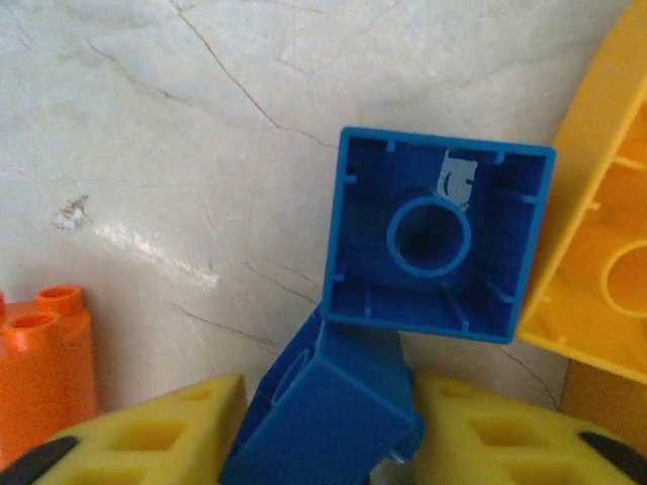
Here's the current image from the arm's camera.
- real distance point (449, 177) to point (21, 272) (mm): 104
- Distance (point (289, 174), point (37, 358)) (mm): 64
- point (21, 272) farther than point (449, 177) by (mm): 24
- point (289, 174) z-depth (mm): 86
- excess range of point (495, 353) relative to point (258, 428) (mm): 25
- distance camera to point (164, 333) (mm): 98
